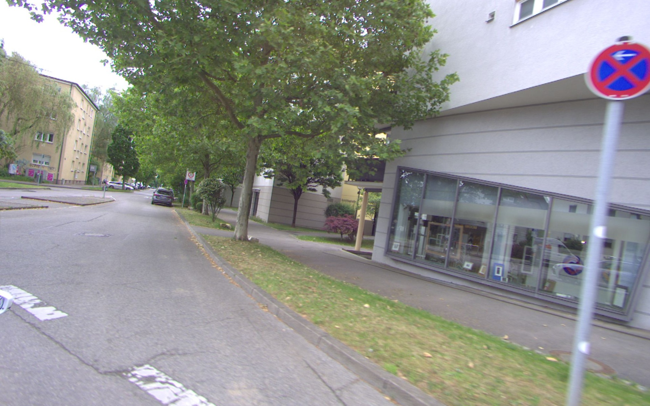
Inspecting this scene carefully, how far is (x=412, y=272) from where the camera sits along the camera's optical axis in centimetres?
1183

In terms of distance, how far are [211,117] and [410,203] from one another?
26.3ft

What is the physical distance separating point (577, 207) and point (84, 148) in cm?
6439

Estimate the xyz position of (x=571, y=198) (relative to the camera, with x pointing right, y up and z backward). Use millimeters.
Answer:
(6065, 320, -8257)

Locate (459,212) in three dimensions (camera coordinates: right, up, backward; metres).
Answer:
(4.14, 0.00, -10.41)

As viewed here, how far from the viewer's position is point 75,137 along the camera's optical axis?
47471 mm

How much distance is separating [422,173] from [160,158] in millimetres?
32842

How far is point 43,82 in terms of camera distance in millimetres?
36093

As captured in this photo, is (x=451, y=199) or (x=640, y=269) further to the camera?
(x=451, y=199)

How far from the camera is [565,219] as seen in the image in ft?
27.4

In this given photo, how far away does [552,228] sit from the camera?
8488 mm

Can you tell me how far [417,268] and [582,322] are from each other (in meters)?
4.97

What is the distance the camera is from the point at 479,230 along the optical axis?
17.6 meters

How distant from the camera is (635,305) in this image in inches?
287

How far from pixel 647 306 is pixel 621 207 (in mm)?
2168

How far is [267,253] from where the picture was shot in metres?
9.75

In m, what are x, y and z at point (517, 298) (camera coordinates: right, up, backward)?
(5.26, -2.27, -9.18)

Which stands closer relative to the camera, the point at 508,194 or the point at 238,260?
the point at 238,260

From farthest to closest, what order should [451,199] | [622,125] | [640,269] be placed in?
[451,199] → [640,269] → [622,125]

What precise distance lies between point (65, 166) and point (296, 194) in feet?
125

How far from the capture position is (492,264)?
9700 millimetres

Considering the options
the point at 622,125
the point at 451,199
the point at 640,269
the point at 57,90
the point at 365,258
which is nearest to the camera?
the point at 622,125

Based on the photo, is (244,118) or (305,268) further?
(305,268)
